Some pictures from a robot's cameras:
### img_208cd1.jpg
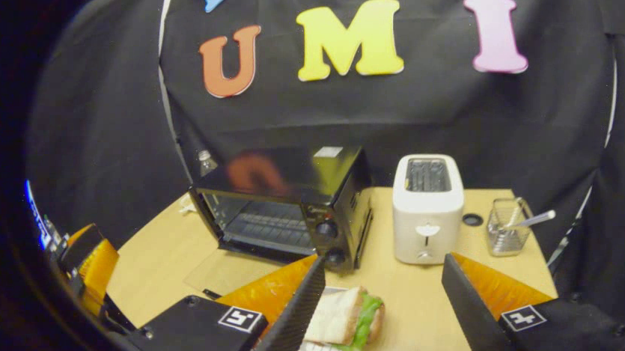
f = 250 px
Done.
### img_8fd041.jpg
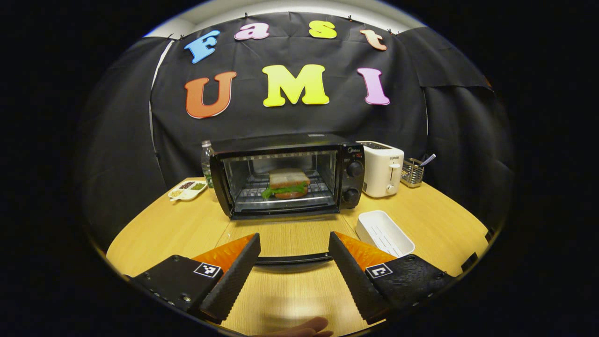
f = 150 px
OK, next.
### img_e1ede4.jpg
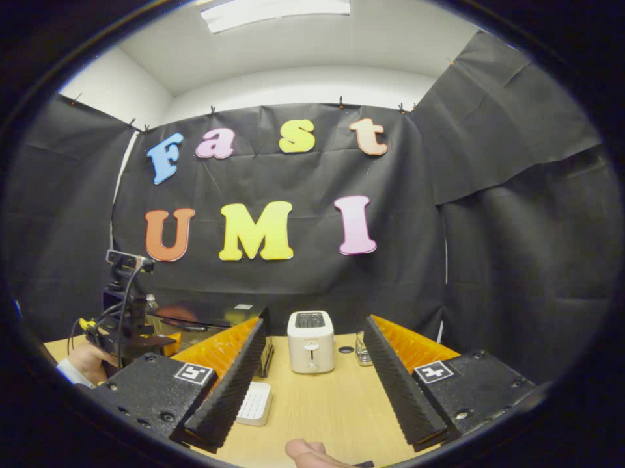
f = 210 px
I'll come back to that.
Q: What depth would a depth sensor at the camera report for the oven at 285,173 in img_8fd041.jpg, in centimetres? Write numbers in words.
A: Forty centimetres
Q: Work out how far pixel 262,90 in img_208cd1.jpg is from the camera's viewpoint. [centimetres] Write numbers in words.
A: Eighty-two centimetres
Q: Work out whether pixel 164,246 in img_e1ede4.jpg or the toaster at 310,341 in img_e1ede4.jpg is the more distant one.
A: Pixel 164,246 in img_e1ede4.jpg
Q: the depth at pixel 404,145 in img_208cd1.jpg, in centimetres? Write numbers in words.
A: Seventy-four centimetres
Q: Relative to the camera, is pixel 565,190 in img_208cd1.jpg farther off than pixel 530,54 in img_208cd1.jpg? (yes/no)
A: Yes
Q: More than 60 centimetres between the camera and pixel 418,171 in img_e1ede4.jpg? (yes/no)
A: Yes
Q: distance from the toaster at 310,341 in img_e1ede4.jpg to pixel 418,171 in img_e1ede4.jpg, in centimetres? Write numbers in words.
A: One hundred five centimetres
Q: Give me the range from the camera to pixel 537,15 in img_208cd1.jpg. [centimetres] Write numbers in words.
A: Thirty-two centimetres
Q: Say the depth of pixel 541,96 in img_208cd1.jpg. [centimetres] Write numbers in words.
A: Forty-six centimetres
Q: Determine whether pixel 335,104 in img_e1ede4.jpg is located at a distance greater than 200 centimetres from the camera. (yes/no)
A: No
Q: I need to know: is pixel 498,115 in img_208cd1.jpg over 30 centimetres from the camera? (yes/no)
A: Yes
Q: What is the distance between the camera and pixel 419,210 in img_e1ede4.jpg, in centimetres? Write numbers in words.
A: Ninety-seven centimetres
